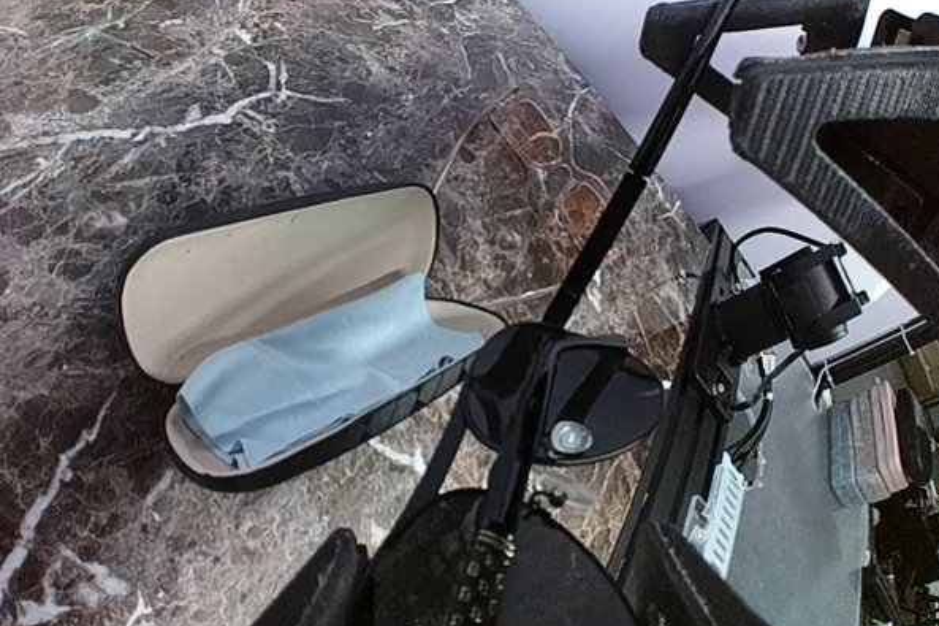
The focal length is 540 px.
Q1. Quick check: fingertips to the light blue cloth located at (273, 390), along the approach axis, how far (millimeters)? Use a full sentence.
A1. Depth-wise, along the approach, the light blue cloth located at (273, 390) lies in front of the fingers by 86 mm.

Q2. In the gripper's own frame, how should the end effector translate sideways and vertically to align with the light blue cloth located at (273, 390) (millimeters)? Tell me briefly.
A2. You'd move 83 mm to the left and 29 mm down.

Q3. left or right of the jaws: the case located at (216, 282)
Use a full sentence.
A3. To grasp the case located at (216, 282), the jaws have to slide left.

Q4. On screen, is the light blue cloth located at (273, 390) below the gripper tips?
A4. No.

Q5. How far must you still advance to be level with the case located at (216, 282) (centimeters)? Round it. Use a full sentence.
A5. The fingertips would draw even with the case located at (216, 282) after a forward move of 10 cm.

